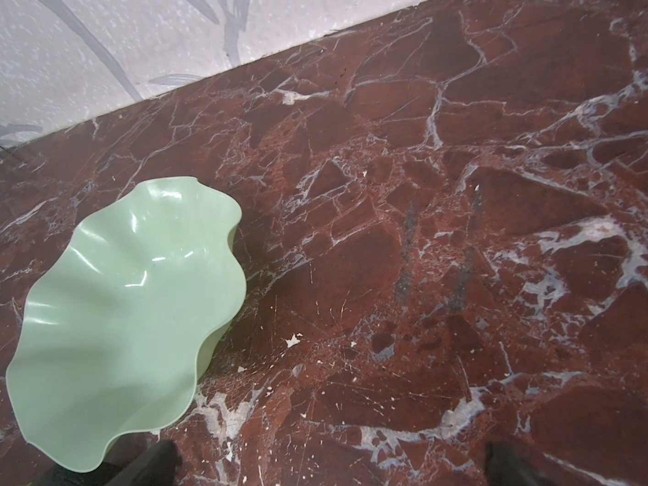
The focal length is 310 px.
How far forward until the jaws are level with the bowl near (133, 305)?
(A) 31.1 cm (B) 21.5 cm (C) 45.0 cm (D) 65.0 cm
B
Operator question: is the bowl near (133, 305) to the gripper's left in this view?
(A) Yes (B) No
A
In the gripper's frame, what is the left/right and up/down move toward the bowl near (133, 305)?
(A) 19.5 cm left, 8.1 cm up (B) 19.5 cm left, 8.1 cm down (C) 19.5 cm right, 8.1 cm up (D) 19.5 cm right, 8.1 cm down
B
